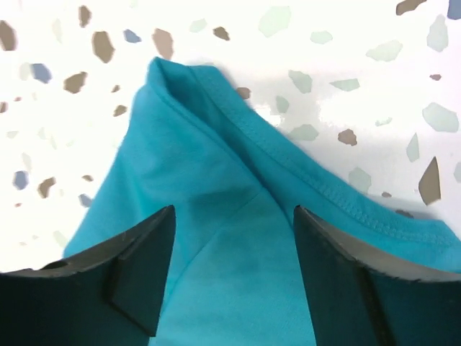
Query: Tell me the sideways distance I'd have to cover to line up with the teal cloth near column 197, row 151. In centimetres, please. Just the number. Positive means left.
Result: 2.1
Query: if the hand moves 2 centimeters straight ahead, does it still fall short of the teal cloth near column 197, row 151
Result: yes
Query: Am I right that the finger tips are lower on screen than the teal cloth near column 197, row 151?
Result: yes
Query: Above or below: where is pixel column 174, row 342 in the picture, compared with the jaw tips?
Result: below
